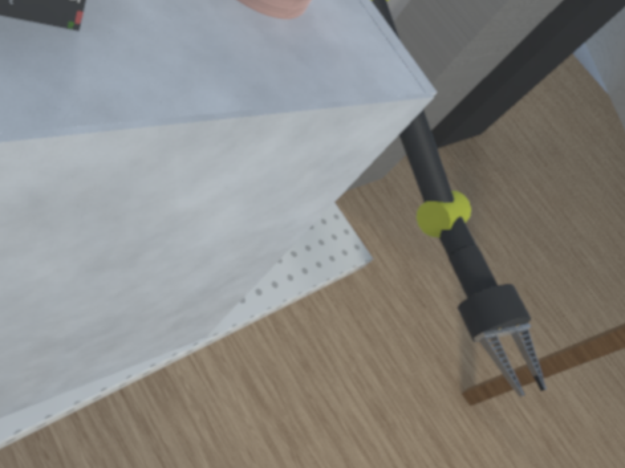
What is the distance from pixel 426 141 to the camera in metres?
0.79

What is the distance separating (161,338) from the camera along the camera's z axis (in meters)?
0.57

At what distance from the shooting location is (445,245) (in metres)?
0.83

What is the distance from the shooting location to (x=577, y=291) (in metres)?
2.63

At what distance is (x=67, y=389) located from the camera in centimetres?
55.7

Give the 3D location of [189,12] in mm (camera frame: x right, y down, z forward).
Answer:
(-67, -119, 289)

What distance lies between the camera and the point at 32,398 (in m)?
0.52

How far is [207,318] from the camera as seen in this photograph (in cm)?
60.2

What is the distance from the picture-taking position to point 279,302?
777mm

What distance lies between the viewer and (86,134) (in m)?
0.21
